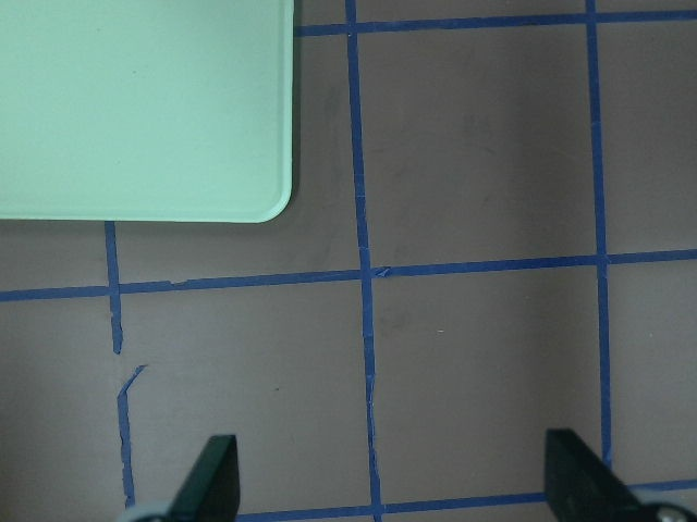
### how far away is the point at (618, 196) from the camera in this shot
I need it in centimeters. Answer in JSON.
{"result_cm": 50.3}

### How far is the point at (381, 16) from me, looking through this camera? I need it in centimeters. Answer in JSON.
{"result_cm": 48.6}

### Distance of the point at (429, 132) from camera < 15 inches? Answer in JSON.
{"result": false}

